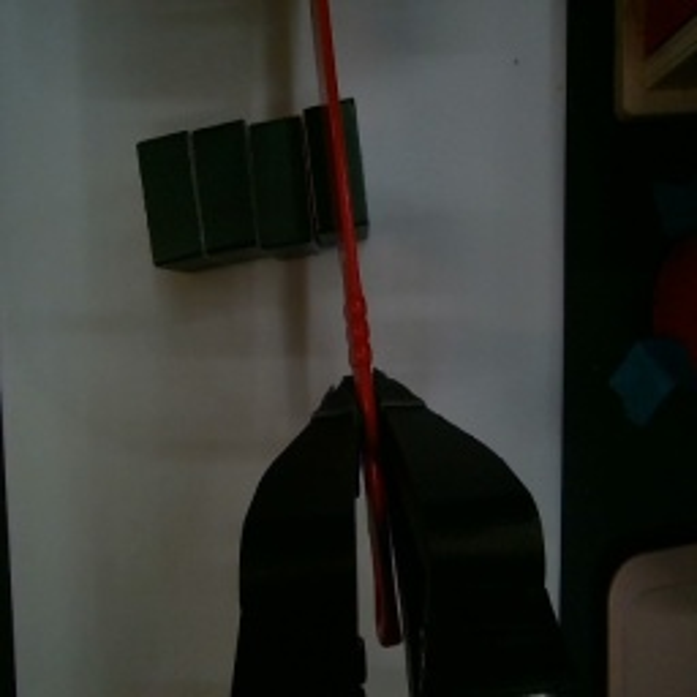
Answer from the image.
Going by depth from the camera, is the surface at <34, 181> the nearer one relative to the roll located at <246, 186>? (Y/N)
N.
Now find how far the surface at <377, 477> is from the roll located at <246, 186>. Measure in inches. Tell me briefly.
About 3.6 inches apart.
what is distance of the surface at <69, 208> to the camera
Measure in inches. Tell me briefly.
The surface at <69, 208> sits about 7.6 inches away.
Let me know the depth of the surface at <63, 281>. Measure in inches. Tell me briefly.
The camera is 7.7 inches from the surface at <63, 281>.
What's the camera's distance to the surface at <317, 287> (inches)? Tell me briefly.
About 7.7 inches from the camera.
what depth is the surface at <377, 477> at
Measure in inches. Tell me briefly.
4.3 inches from the camera.
The surface at <63, 281> and the surface at <624, 28>: distance (inches)? Tell me briefly.
Best guess: 10.3 inches.
